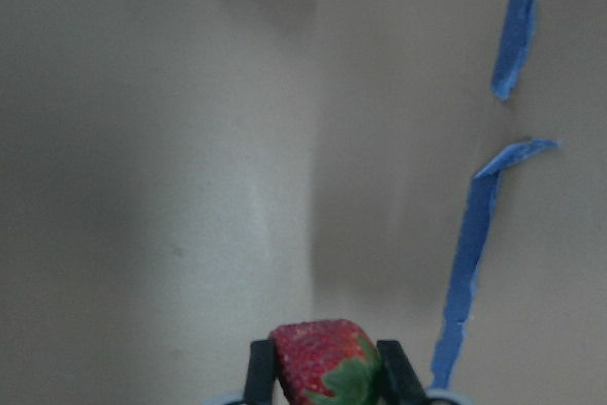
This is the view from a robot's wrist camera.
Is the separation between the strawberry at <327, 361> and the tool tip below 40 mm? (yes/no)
Yes
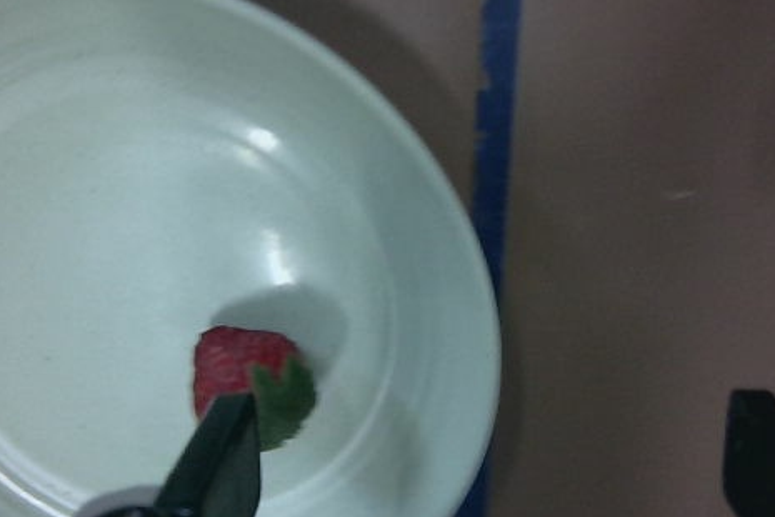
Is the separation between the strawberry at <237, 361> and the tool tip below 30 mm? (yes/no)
No
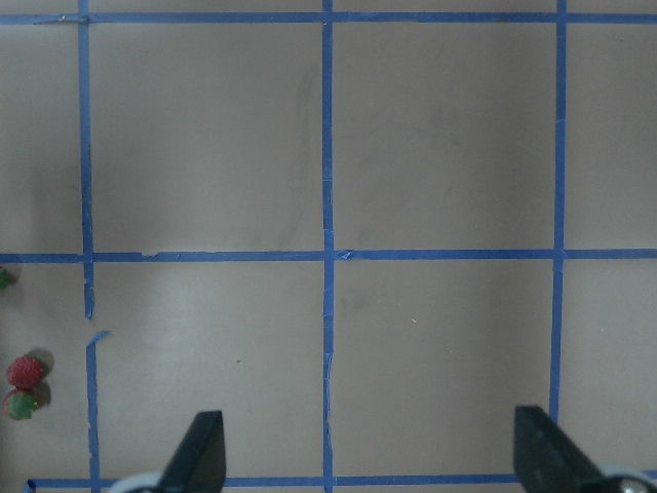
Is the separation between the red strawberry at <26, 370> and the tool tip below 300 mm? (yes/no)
No
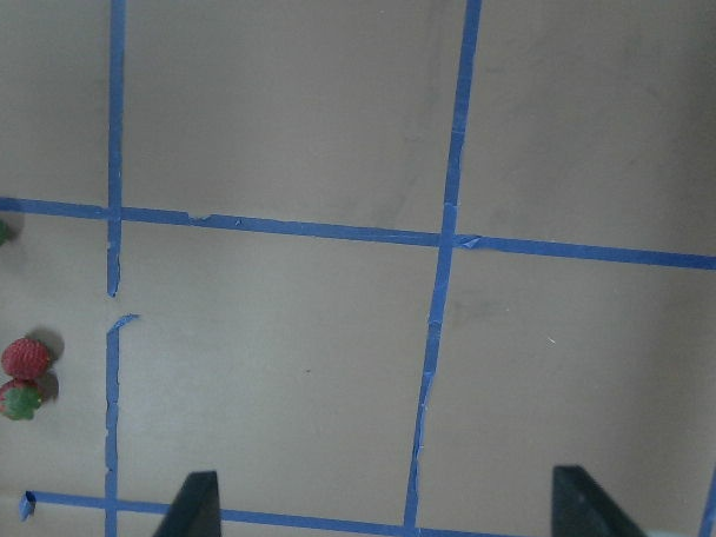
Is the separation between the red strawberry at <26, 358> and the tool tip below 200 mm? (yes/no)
No
